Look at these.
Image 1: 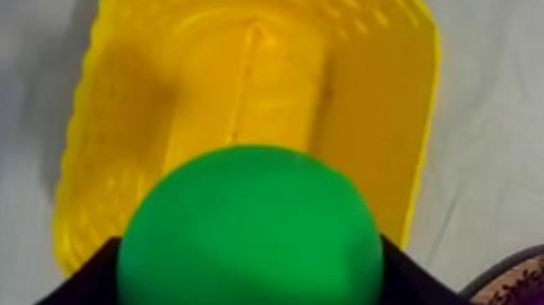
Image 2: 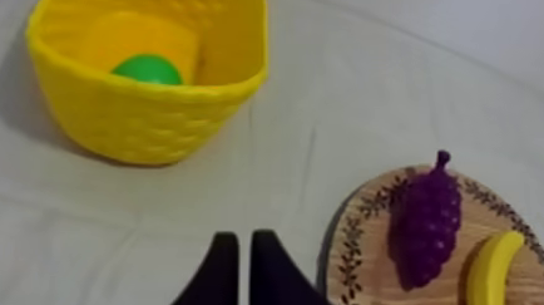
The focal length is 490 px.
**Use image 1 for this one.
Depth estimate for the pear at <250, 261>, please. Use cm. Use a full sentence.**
The picture puts the pear at <250, 261> at a depth of 10.3 centimetres.

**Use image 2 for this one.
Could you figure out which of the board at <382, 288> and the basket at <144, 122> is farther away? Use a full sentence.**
Of the pair the board at <382, 288> and the basket at <144, 122>, the one farther out is the board.

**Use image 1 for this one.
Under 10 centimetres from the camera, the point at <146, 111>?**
Nope

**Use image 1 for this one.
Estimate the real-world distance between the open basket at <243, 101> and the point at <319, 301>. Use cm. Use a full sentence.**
The point at <319, 301> lies at a distance from the open basket at <243, 101> of about 26.1 centimetres.

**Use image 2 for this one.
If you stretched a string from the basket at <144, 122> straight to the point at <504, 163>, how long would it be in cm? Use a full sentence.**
The basket at <144, 122> and the point at <504, 163> are 50.1 centimetres apart.

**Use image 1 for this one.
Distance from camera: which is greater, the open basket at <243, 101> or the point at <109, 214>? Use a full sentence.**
When the open basket at <243, 101> and the point at <109, 214> are compared by camera distance, the farther is the open basket at <243, 101>.

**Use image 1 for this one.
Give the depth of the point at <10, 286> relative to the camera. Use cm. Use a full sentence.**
The distance between the lens and the point at <10, 286> is 33.2 centimetres.

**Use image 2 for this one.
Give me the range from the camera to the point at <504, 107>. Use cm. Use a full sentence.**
Looking through the camera, the point at <504, 107> is about 71.7 centimetres away.

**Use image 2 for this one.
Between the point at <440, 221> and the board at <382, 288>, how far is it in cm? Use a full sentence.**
Between the board at <382, 288> and the point at <440, 221>, the distance is 8.3 centimetres.

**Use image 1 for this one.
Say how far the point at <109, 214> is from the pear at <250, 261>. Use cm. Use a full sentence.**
The actual distance between the point at <109, 214> and the pear at <250, 261> is close to 20.4 centimetres.

